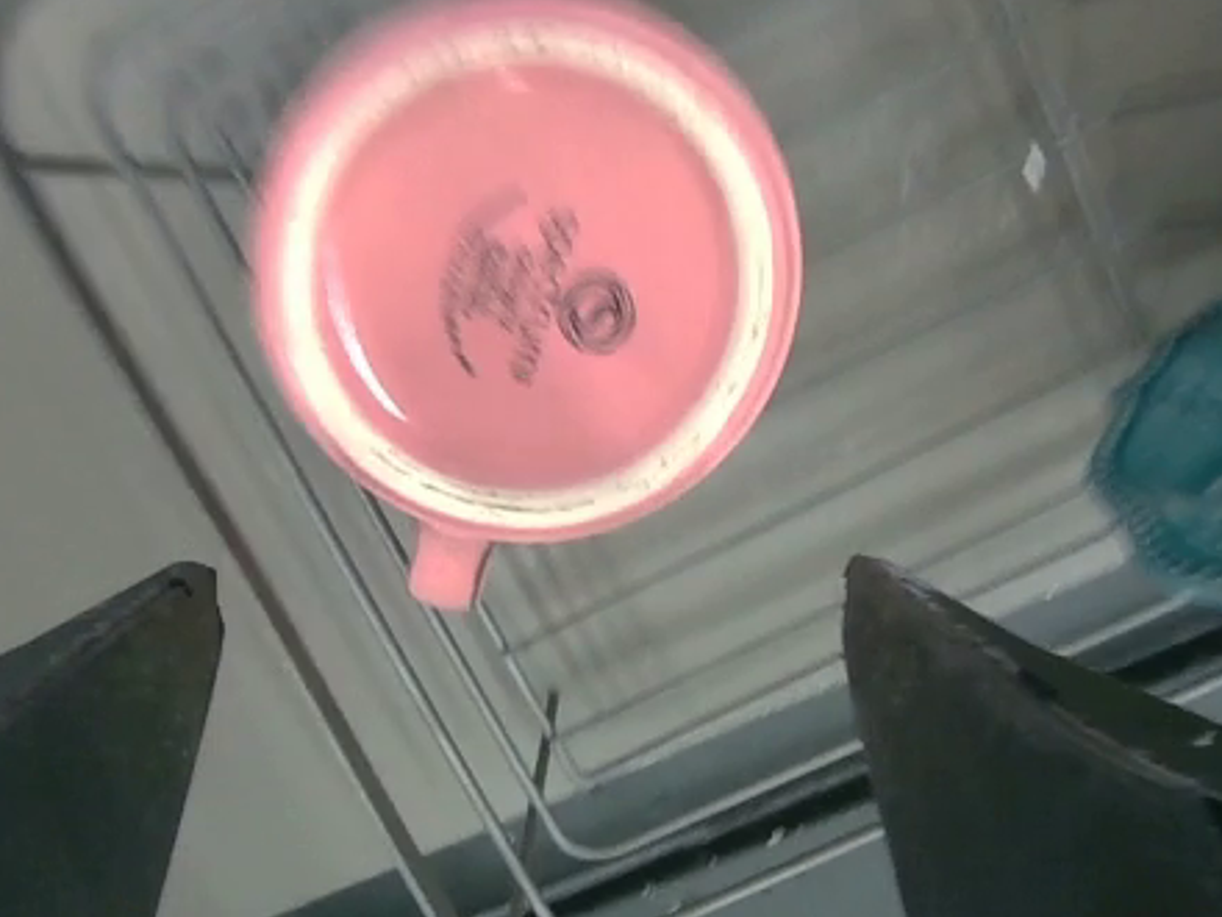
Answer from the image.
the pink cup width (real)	3.3 in
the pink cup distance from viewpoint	6.6 in
